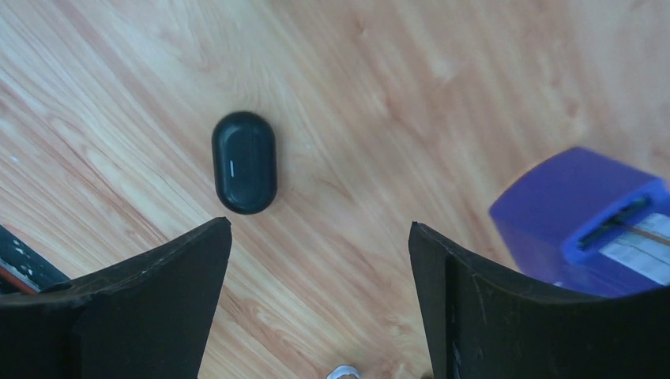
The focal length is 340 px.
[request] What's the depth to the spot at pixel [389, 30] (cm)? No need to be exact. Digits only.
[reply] 22
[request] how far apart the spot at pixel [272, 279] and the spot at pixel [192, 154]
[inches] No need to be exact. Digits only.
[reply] 4
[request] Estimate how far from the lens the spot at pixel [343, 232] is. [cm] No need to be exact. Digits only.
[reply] 26
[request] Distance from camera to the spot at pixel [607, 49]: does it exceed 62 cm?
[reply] no
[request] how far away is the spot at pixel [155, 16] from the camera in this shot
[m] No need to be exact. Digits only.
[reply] 0.20
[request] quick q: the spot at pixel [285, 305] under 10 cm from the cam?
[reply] no
